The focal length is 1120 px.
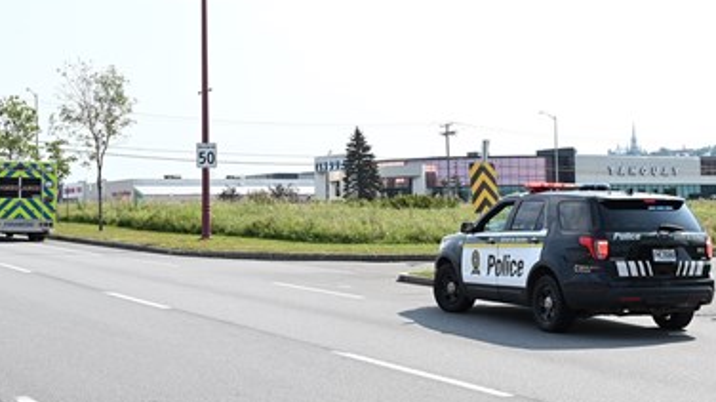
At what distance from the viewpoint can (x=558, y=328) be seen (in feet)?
43.3

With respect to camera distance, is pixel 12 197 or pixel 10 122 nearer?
pixel 12 197

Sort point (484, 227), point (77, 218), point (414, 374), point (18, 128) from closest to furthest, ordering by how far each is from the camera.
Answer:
point (414, 374) → point (484, 227) → point (77, 218) → point (18, 128)

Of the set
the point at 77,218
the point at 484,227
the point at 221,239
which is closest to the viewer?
the point at 484,227

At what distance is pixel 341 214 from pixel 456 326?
2770 cm

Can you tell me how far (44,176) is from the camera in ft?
139

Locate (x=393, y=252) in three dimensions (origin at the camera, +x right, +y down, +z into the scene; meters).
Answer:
(0.91, 1.32, 28.69)

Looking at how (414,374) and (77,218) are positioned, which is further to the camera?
(77,218)

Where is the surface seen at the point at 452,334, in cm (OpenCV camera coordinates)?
(112, 158, 1322)

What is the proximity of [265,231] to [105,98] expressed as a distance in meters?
17.3

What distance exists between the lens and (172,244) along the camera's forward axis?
113 feet

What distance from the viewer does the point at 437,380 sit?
387 inches

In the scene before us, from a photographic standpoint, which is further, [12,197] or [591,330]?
[12,197]

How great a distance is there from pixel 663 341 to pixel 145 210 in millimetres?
42645

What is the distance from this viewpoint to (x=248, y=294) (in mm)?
18720

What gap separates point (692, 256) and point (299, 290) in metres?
8.05

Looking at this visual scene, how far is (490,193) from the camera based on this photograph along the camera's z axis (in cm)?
2279

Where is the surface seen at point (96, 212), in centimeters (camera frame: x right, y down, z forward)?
(-1341, 58, 5857)

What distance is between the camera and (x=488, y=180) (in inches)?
892

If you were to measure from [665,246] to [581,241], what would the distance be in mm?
1014

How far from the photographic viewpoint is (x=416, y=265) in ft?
84.3

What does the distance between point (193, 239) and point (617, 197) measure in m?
25.5

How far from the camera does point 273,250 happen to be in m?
30.7
